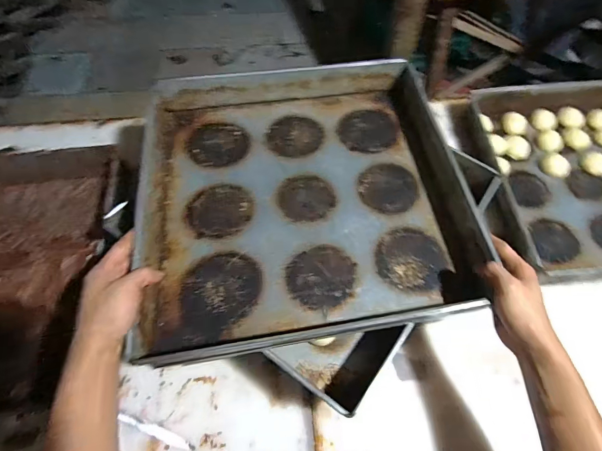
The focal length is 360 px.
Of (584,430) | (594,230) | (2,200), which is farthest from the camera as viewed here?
(2,200)

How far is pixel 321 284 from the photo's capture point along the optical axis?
448mm

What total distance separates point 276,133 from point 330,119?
90 millimetres

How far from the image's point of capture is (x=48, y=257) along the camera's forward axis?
21.59 inches

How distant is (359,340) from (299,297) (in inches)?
4.41

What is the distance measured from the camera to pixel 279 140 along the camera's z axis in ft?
1.87

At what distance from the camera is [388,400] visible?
0.51 meters

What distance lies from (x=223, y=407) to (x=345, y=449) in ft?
0.58

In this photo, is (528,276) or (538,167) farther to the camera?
(538,167)

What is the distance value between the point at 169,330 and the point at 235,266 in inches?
4.02

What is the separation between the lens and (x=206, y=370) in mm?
542

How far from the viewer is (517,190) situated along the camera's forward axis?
2.174 ft

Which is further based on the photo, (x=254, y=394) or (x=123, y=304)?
(x=254, y=394)

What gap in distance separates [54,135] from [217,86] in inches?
15.24

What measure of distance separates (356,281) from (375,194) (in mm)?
136

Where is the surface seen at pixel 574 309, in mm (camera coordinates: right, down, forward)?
(455, 139, 556)

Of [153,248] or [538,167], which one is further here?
[538,167]

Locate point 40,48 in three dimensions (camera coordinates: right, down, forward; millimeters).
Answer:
(-1421, -978, 2147)

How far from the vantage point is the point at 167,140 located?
568 mm

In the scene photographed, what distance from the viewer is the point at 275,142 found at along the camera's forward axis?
56.7cm

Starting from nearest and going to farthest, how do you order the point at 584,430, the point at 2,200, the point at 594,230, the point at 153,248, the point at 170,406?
1. the point at 584,430
2. the point at 153,248
3. the point at 170,406
4. the point at 594,230
5. the point at 2,200

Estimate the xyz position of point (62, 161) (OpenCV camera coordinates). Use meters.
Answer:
(-0.431, -0.118, 0.710)

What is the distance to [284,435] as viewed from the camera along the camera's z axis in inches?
19.26
